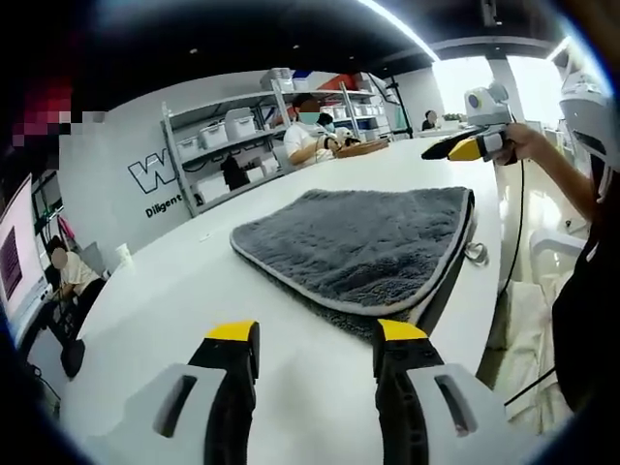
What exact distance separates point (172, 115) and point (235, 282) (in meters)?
2.318

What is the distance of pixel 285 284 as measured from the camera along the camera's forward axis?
0.216 metres

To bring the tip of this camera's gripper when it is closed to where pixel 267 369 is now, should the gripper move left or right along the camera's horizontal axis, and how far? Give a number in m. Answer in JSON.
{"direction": "left", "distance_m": 0.030}

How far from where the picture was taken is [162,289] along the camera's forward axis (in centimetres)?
28.6

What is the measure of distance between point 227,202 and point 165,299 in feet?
2.858

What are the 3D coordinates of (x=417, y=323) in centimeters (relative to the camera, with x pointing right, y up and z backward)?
(7.2, -6.3, -11.9)

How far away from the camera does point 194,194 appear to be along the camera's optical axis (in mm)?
2198

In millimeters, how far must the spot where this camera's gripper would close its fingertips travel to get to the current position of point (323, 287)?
39

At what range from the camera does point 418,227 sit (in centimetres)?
18.7

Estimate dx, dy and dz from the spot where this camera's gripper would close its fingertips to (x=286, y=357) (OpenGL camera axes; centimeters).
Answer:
(-1.7, -4.1, -0.4)

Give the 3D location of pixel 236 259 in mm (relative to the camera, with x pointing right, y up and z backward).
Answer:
(-124, -44, -314)

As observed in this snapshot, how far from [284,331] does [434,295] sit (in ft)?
0.407

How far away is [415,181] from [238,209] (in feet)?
1.919

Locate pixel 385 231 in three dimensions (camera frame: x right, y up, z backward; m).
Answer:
(0.074, 0.001, -0.204)

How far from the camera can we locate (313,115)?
160.1 centimetres

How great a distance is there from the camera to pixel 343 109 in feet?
10.718

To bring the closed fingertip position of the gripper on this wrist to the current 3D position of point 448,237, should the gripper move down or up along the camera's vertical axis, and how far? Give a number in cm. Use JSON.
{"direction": "up", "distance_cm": 4.5}

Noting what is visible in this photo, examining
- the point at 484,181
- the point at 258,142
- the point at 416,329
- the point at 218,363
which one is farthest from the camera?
the point at 258,142

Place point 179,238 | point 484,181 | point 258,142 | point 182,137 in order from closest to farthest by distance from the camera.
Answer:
1. point 484,181
2. point 179,238
3. point 182,137
4. point 258,142

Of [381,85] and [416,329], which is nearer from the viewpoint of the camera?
[416,329]

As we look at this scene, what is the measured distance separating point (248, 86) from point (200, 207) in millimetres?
2167

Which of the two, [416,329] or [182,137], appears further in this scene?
[182,137]

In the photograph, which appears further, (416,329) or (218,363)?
(416,329)

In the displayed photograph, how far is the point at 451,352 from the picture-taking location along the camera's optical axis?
0.090m

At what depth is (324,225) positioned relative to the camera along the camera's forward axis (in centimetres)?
28.0

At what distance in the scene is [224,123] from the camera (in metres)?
1.933

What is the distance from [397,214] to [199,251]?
1.347ft
